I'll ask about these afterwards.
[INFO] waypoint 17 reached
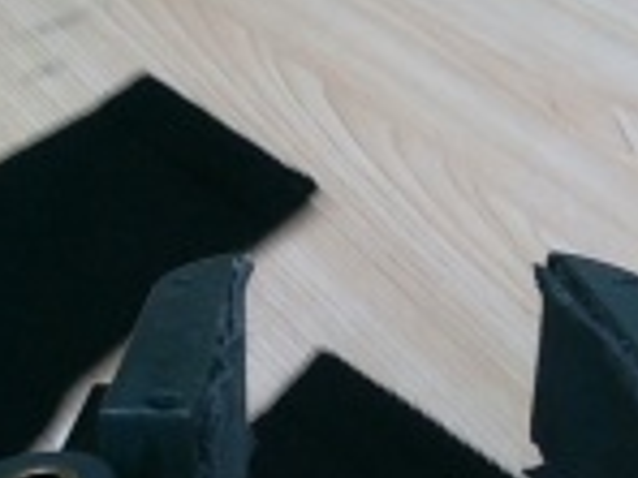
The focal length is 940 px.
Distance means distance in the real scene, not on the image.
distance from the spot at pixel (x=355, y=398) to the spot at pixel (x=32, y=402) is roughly 75 mm
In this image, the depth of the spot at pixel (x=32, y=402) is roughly 212 mm.
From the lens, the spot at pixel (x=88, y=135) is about 278 mm away.
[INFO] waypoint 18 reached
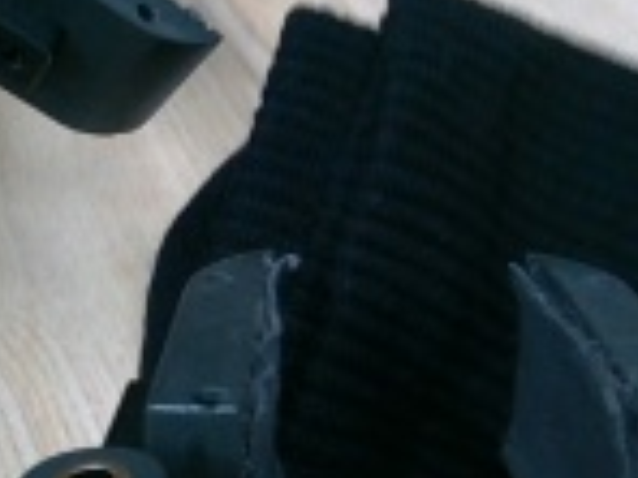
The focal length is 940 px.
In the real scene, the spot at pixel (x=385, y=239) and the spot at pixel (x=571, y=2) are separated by 98 mm, point to point.
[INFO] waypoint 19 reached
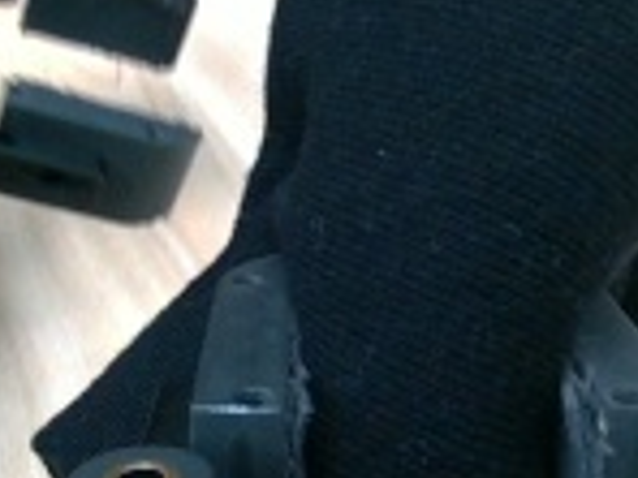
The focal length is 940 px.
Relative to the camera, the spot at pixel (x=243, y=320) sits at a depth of 89 mm.
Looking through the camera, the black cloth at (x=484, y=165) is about 79 mm away.
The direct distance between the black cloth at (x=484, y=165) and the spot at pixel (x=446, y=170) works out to 3 mm.
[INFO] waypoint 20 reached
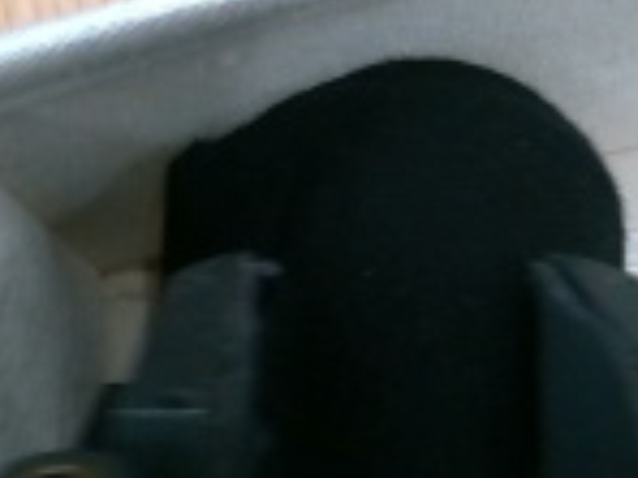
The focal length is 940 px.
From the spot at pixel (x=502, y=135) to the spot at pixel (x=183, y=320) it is 56 mm.
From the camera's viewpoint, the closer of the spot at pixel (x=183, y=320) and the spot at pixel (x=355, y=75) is the spot at pixel (x=183, y=320).
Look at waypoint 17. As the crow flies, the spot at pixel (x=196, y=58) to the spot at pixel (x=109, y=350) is 119 mm.
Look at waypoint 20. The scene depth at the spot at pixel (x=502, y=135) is 124 mm.
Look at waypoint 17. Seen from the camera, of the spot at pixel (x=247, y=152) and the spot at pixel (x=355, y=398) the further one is the spot at pixel (x=247, y=152).
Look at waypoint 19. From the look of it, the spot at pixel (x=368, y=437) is 82 mm from the camera.
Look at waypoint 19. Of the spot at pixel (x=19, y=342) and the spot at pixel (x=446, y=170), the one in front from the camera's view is the spot at pixel (x=446, y=170).
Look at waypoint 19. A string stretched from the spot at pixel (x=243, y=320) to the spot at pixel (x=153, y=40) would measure 170 mm.
